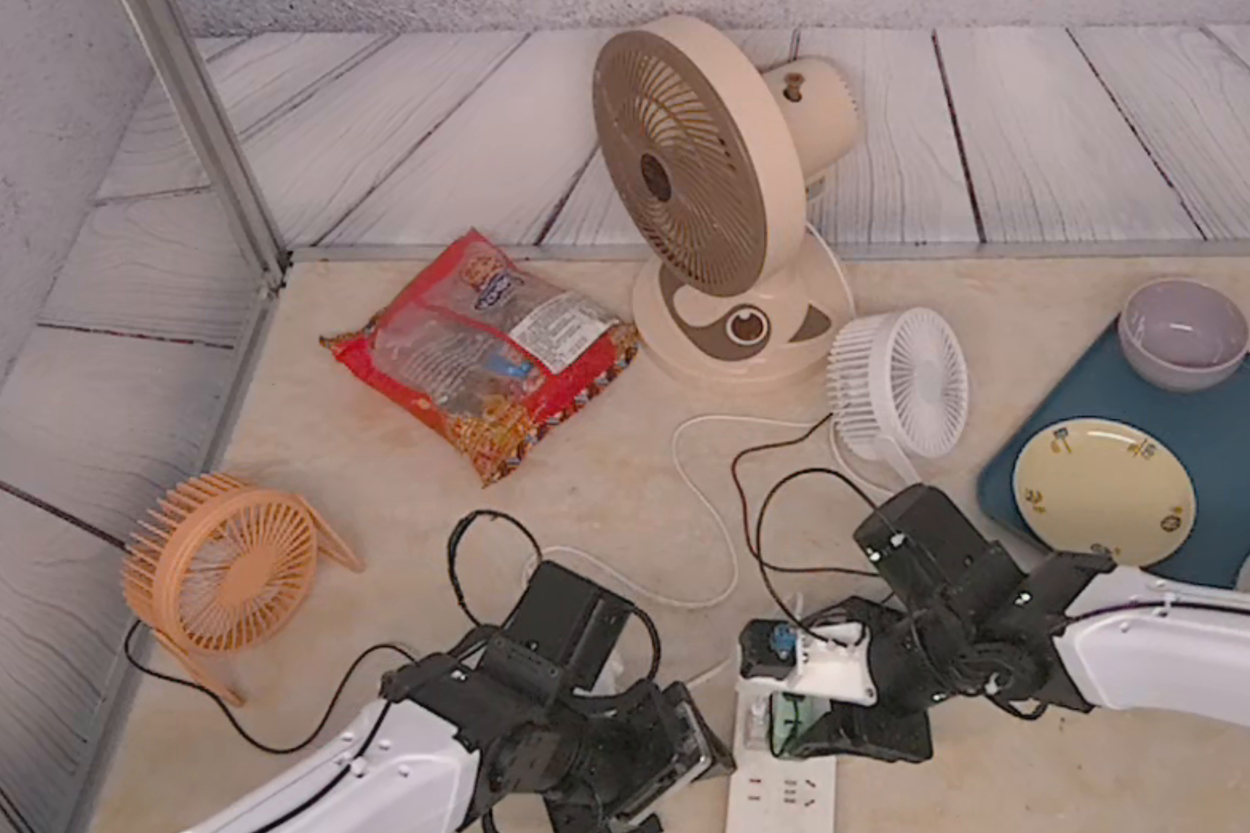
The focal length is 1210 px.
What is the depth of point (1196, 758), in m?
0.896
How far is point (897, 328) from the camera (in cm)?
99.3
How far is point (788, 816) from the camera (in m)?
0.846
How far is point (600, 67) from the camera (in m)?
1.022
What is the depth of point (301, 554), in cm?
94.5
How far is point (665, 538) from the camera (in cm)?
102.4
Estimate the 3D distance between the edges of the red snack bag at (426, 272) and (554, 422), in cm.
21.8
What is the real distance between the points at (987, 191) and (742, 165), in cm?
39.3
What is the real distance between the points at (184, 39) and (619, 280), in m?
0.442
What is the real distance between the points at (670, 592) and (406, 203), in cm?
51.0
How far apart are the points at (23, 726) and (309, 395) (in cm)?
35.6
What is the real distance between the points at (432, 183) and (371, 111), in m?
0.094
